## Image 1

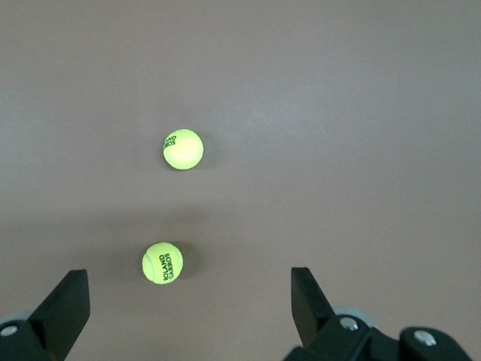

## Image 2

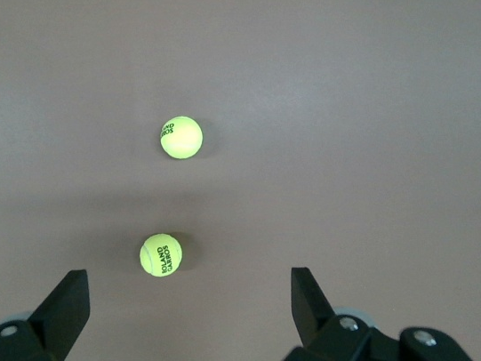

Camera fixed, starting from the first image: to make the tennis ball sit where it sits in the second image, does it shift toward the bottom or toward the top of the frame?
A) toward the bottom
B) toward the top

B

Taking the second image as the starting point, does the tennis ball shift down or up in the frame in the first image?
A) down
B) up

A

